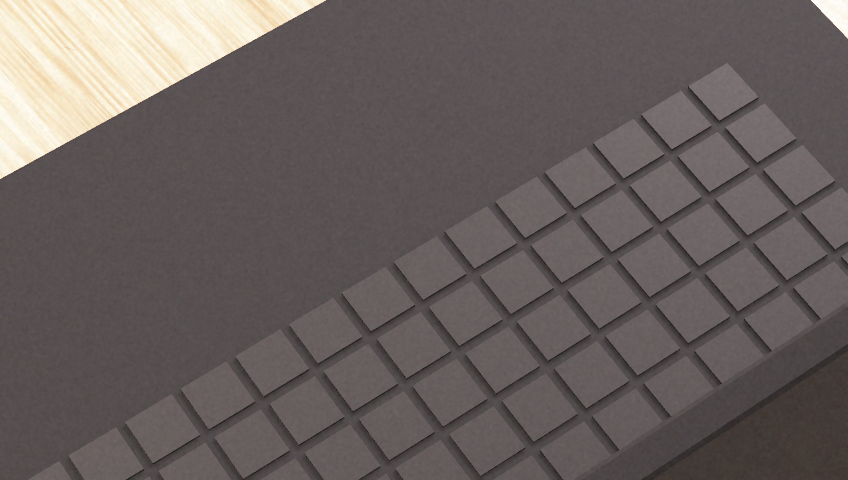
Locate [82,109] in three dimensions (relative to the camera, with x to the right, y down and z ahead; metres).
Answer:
(-0.112, -0.043, 0.694)

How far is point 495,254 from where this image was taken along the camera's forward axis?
2.133 ft

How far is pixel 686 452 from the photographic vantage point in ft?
1.289

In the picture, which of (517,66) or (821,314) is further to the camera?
(517,66)

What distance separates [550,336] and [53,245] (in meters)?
0.155

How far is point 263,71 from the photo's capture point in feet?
2.248

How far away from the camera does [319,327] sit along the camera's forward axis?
0.638m

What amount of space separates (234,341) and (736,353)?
0.150m

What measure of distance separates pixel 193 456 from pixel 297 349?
0.046 m

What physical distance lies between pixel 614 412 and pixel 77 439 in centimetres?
15.7

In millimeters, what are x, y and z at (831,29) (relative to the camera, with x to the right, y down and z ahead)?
(133, -69, 693)

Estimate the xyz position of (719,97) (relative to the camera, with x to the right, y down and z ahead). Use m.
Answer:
(0.094, -0.046, 0.679)

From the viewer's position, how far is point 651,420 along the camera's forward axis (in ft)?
2.041

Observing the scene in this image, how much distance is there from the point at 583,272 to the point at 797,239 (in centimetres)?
6.7

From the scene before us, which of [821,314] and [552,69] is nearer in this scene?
[821,314]

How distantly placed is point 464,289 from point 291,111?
0.085 meters

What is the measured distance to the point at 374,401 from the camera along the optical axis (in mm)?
627

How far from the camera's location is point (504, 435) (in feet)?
2.034

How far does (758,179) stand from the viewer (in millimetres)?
663

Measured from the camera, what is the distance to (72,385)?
629 mm
